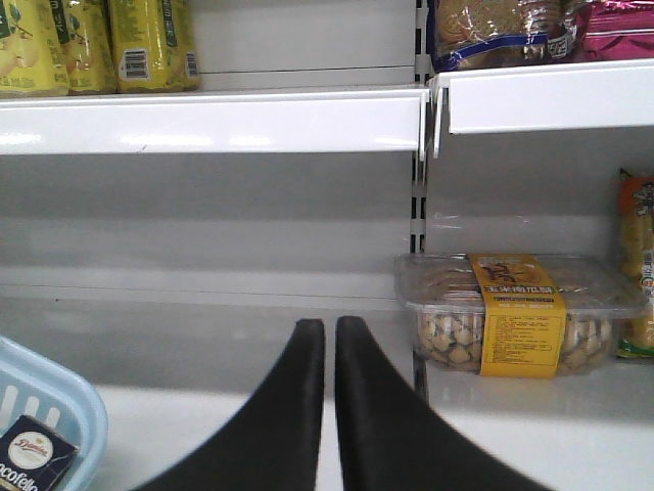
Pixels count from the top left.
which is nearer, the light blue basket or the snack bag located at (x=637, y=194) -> The light blue basket
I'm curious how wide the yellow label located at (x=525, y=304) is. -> 7.2 cm
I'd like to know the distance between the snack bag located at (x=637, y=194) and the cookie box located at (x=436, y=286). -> 24.2 cm
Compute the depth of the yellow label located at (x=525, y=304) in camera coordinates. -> 48.6 cm
